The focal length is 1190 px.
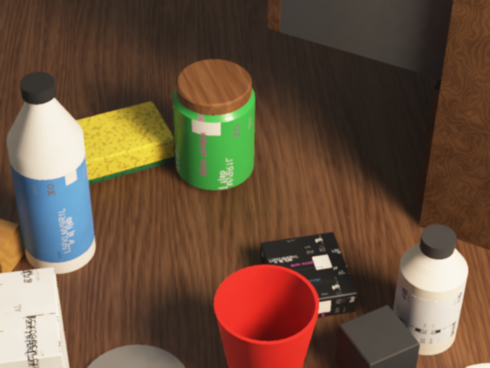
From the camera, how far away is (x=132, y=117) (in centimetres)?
126.9

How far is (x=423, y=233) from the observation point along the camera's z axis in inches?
40.06

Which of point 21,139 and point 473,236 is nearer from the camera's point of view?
point 21,139

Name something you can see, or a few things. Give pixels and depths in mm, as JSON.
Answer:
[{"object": "sponge", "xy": [125, 142], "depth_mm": 1239}, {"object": "block", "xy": [376, 342], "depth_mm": 1021}]

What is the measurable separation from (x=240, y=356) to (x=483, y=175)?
0.985 ft

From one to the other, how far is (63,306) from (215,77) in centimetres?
27.0

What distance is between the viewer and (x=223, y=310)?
1023mm

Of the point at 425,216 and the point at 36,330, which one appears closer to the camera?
the point at 36,330

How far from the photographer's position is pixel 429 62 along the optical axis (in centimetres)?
108.8

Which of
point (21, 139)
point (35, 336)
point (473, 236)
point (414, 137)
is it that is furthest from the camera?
point (414, 137)

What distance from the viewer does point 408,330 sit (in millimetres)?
1033

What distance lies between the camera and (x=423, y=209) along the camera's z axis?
1.180m

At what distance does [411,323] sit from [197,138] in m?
0.288

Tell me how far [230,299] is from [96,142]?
28.9cm

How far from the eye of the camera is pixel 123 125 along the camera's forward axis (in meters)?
1.259

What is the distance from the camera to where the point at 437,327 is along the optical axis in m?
1.051

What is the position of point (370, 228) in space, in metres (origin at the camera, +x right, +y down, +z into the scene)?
(0.126, 0.045, 1.194)

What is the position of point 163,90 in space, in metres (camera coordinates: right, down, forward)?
(-0.093, -0.107, 1.356)
